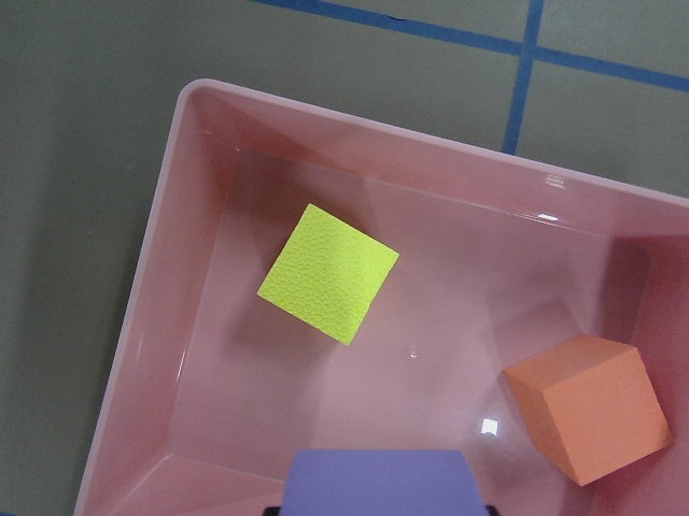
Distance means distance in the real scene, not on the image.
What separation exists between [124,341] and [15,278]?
6.29 inches

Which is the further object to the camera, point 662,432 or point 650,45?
point 650,45

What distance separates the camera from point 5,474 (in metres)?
0.352

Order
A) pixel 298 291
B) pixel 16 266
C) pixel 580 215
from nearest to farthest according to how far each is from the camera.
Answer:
pixel 298 291
pixel 580 215
pixel 16 266

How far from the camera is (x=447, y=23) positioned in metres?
0.357

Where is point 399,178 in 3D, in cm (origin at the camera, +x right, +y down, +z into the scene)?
(3.8, -5.6, 34.3)

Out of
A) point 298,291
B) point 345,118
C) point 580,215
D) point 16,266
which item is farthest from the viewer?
point 16,266

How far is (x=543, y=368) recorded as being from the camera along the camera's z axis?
1.071 feet

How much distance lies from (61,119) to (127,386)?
8.11 inches

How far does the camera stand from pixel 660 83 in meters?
0.358

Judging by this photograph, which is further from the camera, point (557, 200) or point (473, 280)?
point (473, 280)

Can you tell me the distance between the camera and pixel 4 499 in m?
0.352

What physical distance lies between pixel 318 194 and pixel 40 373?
0.234 m

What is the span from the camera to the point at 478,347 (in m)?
0.354

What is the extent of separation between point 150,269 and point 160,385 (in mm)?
96

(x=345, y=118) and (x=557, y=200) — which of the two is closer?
(x=345, y=118)

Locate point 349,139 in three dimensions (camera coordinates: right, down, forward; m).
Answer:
(0.003, -0.068, 0.282)

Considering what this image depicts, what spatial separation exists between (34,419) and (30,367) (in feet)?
0.123

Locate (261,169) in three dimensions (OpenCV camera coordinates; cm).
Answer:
(-5.9, -6.4, 35.4)

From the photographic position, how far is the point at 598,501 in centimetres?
35.2

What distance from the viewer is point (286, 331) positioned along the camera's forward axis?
0.352 metres

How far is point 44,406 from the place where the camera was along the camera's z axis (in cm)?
35.3

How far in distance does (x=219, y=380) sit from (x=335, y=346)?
0.085 m
